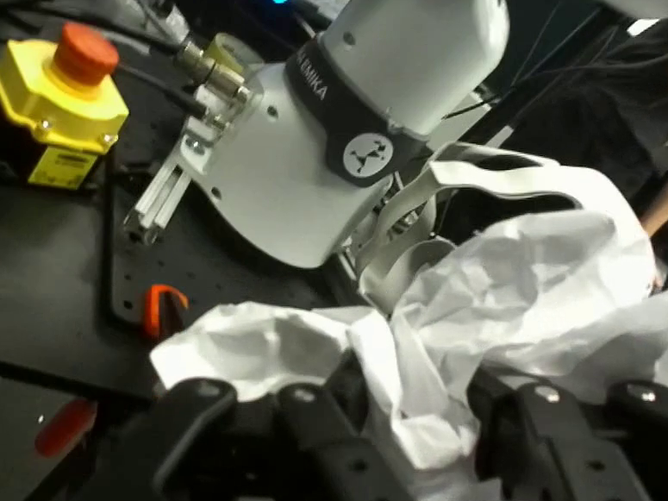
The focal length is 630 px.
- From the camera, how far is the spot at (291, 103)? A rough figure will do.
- Approximately 0.45 m.
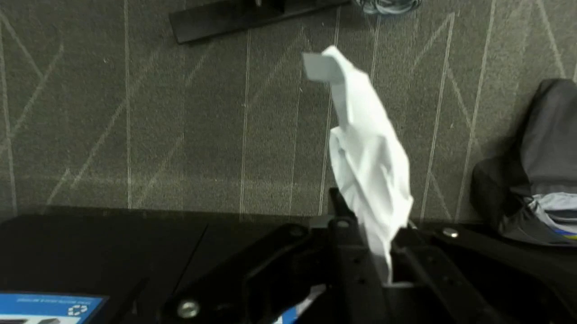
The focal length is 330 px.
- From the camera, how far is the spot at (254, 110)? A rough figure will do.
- Approximately 0.91 m.
